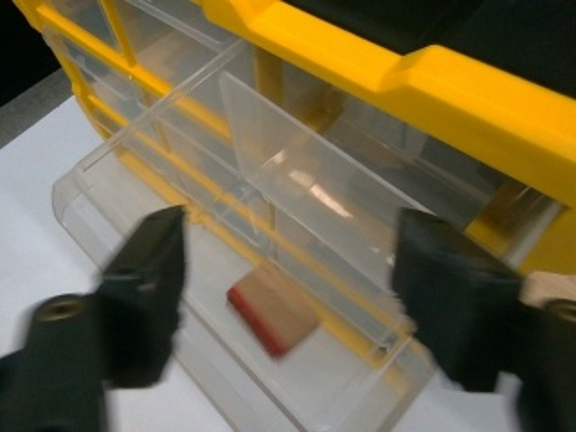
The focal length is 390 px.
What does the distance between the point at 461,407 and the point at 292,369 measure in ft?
0.490

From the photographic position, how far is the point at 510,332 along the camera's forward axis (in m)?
0.075

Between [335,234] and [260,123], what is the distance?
0.061 meters

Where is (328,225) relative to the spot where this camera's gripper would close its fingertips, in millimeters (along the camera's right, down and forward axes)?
(20, -4, 64)

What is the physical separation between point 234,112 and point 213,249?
282 mm

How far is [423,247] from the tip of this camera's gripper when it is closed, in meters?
0.040

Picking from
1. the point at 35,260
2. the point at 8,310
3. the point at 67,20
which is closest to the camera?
the point at 67,20

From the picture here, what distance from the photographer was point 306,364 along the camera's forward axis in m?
0.370

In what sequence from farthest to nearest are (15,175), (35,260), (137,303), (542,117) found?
(15,175), (35,260), (542,117), (137,303)

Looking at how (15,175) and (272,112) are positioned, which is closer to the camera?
(272,112)

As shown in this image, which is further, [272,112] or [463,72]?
[272,112]

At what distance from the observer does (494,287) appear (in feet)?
0.233

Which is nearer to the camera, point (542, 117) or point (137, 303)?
point (137, 303)

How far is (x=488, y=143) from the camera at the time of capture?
0.109 metres

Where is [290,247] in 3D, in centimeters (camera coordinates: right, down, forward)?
(0.1, 2.6, 32.6)

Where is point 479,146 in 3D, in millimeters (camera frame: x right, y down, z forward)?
(52, -19, 111)

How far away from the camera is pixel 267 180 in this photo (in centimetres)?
18.7

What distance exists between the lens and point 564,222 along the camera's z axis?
0.112 m

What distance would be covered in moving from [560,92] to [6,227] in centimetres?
52.6

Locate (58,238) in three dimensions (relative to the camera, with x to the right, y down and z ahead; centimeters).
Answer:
(-26.8, 2.6, 43.1)

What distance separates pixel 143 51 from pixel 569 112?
0.711ft

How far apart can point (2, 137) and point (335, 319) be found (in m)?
1.319

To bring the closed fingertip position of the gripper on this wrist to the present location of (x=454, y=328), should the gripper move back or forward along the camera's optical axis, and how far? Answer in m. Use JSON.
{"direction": "back", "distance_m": 0.035}

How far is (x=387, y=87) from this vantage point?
0.385 feet

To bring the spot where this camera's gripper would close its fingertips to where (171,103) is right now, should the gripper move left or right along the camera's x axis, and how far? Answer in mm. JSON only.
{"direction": "left", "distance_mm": 40}

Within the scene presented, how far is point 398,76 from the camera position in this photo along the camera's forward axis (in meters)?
0.115

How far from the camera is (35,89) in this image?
4.084ft
